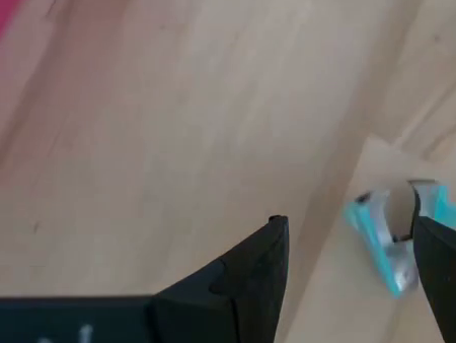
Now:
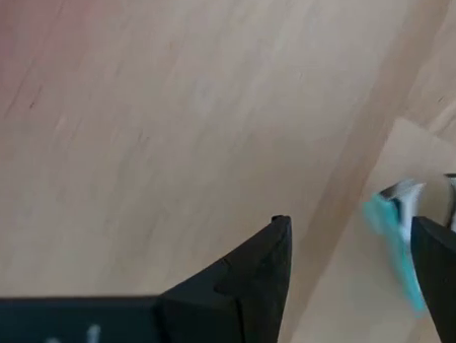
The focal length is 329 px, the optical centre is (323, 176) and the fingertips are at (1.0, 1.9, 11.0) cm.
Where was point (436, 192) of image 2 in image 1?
[402, 196]
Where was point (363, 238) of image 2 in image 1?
[347, 240]
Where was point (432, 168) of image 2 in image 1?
[399, 176]
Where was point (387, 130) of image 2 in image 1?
[360, 147]
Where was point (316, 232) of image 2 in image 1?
[306, 236]
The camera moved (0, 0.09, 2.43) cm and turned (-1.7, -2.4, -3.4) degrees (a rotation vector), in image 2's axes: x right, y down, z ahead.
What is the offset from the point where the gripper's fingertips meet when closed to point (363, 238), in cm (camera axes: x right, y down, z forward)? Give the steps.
Same point in image 1: (347, 240)
Lens distortion: small
With the camera's turn undone = (347, 240) rotated by (1.7, 2.4, 3.4) degrees = (357, 232)
Parallax in x = 357 - 363 = -6 px, too small to triangulate
Depth ≈ 11.8 cm
Right of the camera = (x - centre x) × depth / focal length = (363 - 323) × 11.8 / 329 = 1.4 cm
Down from the camera = (y - centre y) × depth / focal length = (238 - 176) × 11.8 / 329 = 2.2 cm
From the fingertips = (right, down, depth) - fingertips = (1.4, 2.2, 11.8) - (1.0, 1.9, 11.0) = (0.4, 0.3, 0.8) cm
Would closing now pinch that exact spot? maybe
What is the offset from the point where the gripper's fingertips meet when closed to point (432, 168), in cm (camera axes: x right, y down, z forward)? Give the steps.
Same point in image 1: (399, 176)
Lens distortion: small
With the camera's turn undone = (399, 176) rotated by (1.7, 2.4, 3.4) degrees = (414, 171)
Parallax in x = 414 - 432 = -18 px
Pixels from centre = 414 - 323 = 91 px
Depth = (focal length × move right - pixels from centre × move ahead) / parallax = (329 × 0 - 91 × 2.43) / (-18) = (0 - 221.13) / (-18) = -221.13 / (-18) = 12.3 cm
Right of the camera = (x - centre x) × depth / focal length = (432 - 323) × 12.3 / 329 = 4.1 cm
Down from the camera = (y - centre y) × depth / focal length = (168 - 176) × 12.3 / 329 = -0.3 cm
From the fingertips = (right, down, depth) - fingertips = (4.1, -0.3, 12.3) - (1.0, 1.9, 11.0) = (3.1, -2.2, 1.3) cm
Would closing now pinch that exact spot? no
